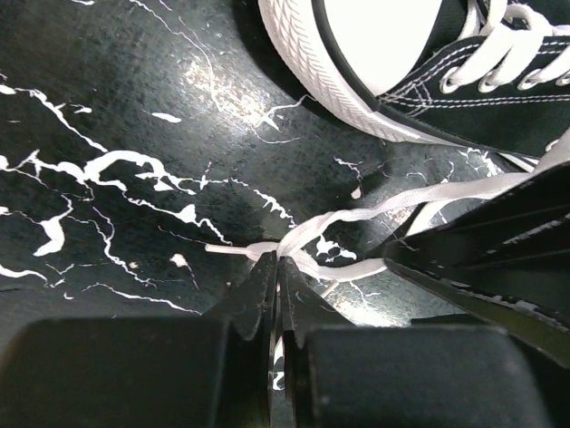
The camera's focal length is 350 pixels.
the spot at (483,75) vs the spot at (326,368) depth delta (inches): 3.6
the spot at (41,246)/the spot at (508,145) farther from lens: spot at (508,145)
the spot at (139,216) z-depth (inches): 5.5
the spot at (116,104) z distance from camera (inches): 5.0
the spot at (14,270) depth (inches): 5.1
